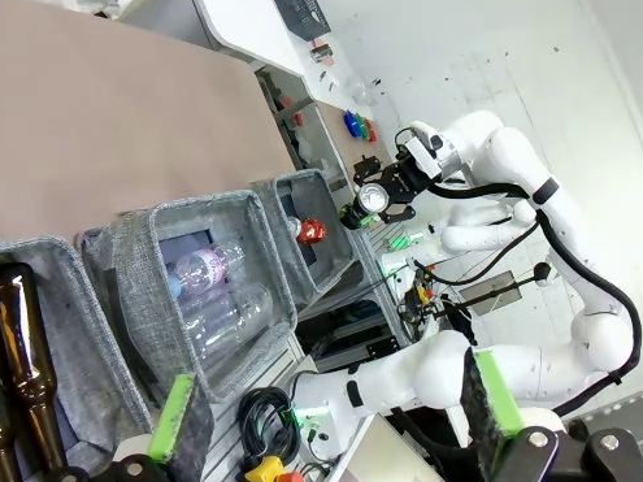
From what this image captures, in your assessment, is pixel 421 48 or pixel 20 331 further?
pixel 421 48

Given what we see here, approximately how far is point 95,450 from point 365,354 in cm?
185.3

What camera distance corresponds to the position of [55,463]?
1.058 feet

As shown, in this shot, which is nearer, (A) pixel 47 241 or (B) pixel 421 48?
(A) pixel 47 241

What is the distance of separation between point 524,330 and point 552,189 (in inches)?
119.72

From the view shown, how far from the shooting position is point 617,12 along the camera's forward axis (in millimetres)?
2673

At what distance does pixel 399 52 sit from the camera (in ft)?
11.05

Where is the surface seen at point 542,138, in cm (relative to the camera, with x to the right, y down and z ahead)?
(163.9, -76.7, 319.1)

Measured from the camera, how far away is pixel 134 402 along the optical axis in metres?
0.39

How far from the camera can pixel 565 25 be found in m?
2.97

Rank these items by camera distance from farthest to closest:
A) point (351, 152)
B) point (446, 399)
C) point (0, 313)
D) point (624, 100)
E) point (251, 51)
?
point (624, 100), point (351, 152), point (251, 51), point (446, 399), point (0, 313)

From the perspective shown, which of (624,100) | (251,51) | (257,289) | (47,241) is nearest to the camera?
(47,241)

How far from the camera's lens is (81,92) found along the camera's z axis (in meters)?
0.56

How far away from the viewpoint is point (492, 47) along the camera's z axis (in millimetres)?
3168

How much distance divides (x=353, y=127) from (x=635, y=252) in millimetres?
2501

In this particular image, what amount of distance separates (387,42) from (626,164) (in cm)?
205.7

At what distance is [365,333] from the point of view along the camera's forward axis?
2.38m

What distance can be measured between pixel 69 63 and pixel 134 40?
0.19 m

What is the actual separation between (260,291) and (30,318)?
40.9cm

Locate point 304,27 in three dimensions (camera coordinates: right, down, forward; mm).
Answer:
(-77, -983, 2028)

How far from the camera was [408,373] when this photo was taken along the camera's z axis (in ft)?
2.97

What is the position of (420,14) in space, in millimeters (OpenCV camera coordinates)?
(753, -1726, 3270)

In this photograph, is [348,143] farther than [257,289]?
Yes
